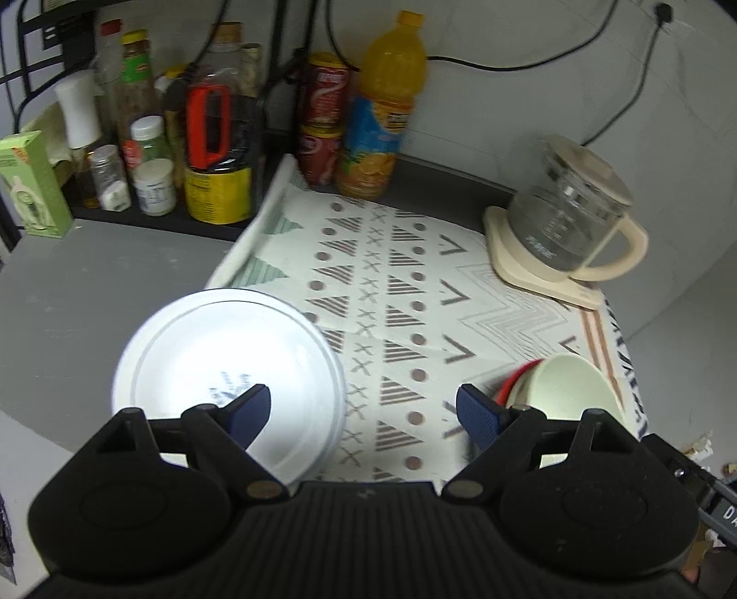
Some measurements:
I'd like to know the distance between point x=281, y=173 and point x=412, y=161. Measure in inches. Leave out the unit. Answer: 9.0
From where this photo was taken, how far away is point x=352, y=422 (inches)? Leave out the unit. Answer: 12.4
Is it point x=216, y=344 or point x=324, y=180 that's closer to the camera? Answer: point x=216, y=344
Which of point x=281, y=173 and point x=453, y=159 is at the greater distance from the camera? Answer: point x=453, y=159
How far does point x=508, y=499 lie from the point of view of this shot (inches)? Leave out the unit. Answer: 2.1
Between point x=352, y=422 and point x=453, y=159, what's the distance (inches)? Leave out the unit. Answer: 17.5
